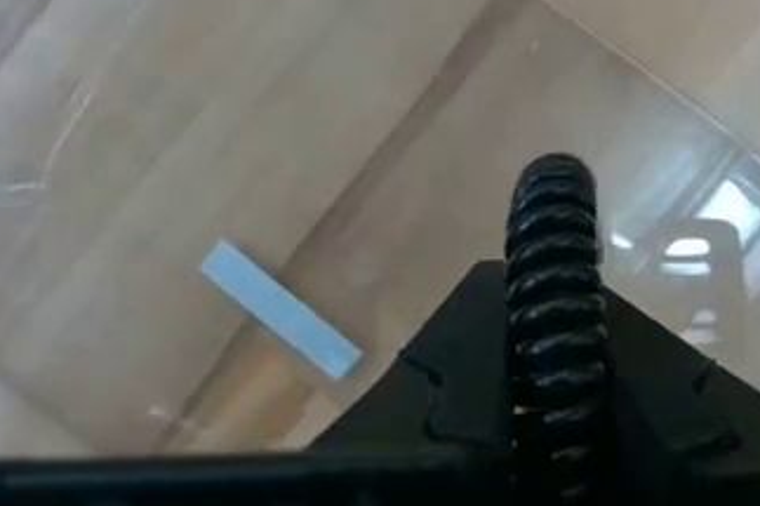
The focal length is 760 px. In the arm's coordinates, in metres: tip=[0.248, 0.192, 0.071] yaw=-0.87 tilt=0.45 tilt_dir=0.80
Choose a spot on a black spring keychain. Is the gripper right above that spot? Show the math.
Black spring keychain: at (554, 267)
Going straight down, the gripper lands at: (532, 281)
Offset right in the picture ≈ 0.001 m
Offset up in the picture ≈ 0.006 m
Picture right, in the arm's axes = (cos(yaw), sin(yaw)) = (cos(-0.87), sin(-0.87)) = (0.645, -0.764)
Picture up, in the arm's axes = (-sin(yaw), cos(yaw)) = (0.764, 0.645)
Move = offset right * picture right + offset up * picture up = 0.001 * (0.645, -0.764) + 0.006 * (0.764, 0.645) = (0.005, 0.003) m
Target = tip + move = (0.248, 0.192) + (0.005, 0.003) = (0.253, 0.195) m
Length of the move = sqrt(0.005^2 + 0.003^2) = 0.006 m
Lined up (within 0.02 m)? 0.006 < 0.02, so yes
